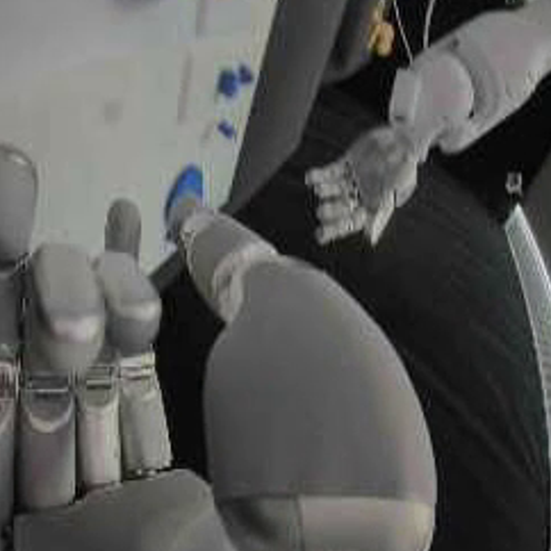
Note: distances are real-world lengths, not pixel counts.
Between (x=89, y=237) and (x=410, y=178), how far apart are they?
41.3 centimetres

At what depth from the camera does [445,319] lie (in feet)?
4.79

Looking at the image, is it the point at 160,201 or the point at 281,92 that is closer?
the point at 160,201

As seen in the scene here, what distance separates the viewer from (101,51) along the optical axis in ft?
0.46

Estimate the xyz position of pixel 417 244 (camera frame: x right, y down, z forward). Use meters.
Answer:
(0.799, -0.138, 1.683)

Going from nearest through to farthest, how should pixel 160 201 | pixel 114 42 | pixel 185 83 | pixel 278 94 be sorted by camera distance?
pixel 114 42, pixel 185 83, pixel 160 201, pixel 278 94

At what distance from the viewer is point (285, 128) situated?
0.65 meters

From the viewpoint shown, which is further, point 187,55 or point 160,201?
point 160,201

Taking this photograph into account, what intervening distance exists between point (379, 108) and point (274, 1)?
2.75 meters

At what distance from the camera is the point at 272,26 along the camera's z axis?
0.34 m

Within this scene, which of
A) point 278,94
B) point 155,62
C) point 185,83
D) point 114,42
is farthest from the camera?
point 278,94

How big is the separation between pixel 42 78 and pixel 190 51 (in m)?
0.14

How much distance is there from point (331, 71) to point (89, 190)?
1.47 meters

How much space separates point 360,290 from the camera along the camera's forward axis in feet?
4.37

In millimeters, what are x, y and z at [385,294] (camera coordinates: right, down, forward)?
(499, 63, 1382)

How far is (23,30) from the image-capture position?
9.1 cm

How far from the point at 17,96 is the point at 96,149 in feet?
0.24

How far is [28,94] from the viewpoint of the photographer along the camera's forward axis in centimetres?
10.8

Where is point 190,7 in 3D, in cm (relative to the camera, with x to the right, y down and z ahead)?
(-5.1, -16.2, 19.4)

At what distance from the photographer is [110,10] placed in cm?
13.3

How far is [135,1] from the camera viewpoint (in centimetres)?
14.6

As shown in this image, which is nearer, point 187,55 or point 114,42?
point 114,42

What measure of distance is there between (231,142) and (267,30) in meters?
0.12
